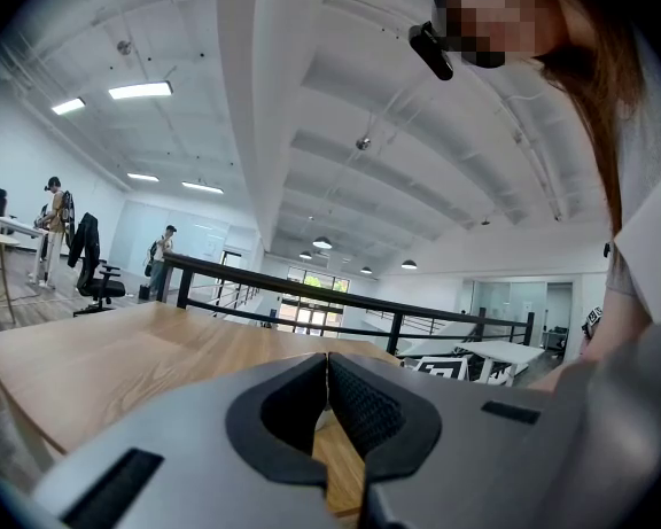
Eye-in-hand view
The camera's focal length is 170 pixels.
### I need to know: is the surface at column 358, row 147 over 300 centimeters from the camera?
No.

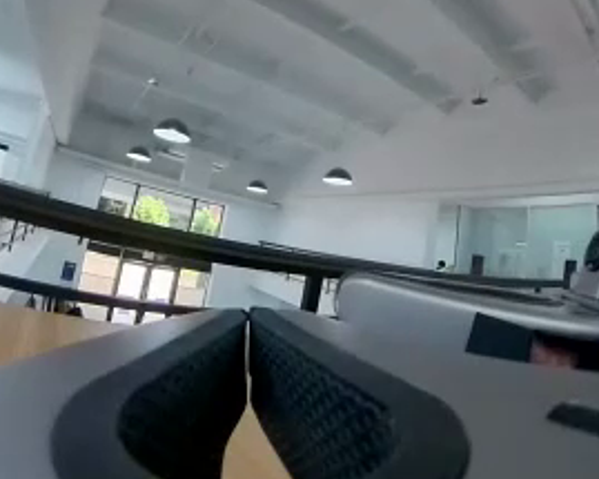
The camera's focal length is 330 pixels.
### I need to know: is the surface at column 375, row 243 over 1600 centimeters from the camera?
No.

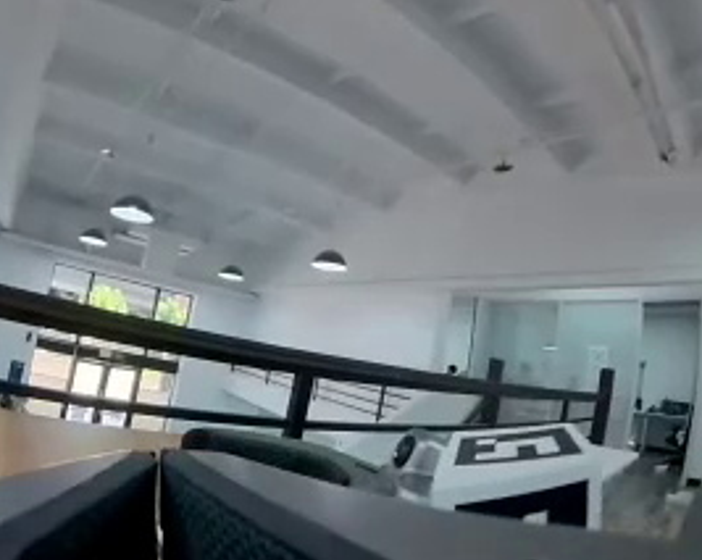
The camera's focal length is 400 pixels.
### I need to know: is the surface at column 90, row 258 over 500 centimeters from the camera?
Yes.

